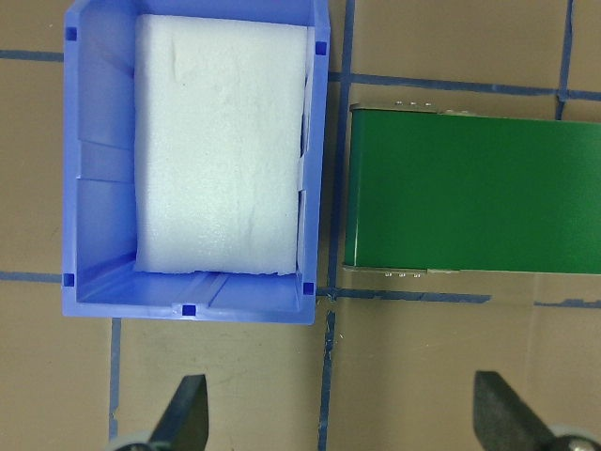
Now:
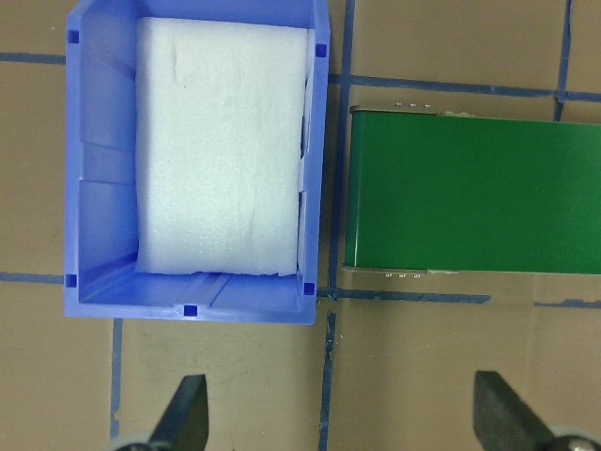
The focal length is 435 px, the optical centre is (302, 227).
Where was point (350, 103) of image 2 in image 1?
[350, 102]
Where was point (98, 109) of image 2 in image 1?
[96, 107]
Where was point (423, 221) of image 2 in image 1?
[424, 220]
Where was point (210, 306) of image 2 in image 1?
[209, 306]
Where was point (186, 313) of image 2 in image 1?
[184, 312]
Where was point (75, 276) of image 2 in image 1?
[73, 275]
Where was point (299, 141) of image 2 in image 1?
[298, 139]
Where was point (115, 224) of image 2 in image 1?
[114, 222]
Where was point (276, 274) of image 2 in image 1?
[275, 274]
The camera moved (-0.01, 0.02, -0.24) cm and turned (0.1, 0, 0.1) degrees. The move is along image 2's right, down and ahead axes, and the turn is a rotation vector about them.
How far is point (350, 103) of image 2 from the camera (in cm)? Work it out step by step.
Same point in image 1: (350, 102)
Lens distortion: small
With the camera's turn undone = (350, 102) rotated by (-0.1, 0, -0.1) degrees = (350, 103)
Shift in x = 350 - 350 = 0 px, too small to triangulate
Depth: about 48.3 cm
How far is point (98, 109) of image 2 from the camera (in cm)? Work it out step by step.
Same point in image 1: (96, 107)
Lens distortion: small
With the camera's turn undone = (96, 107) rotated by (-0.1, 0, -0.1) degrees = (96, 108)
Shift in x = 96 - 98 = -2 px, too small to triangulate
Depth: about 36.9 cm
